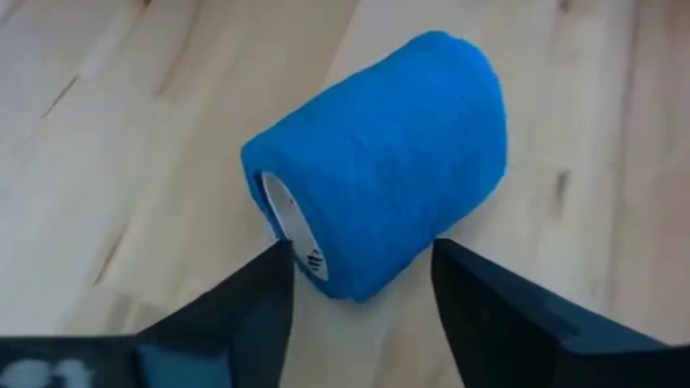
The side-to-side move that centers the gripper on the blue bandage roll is 0.2 cm to the right.
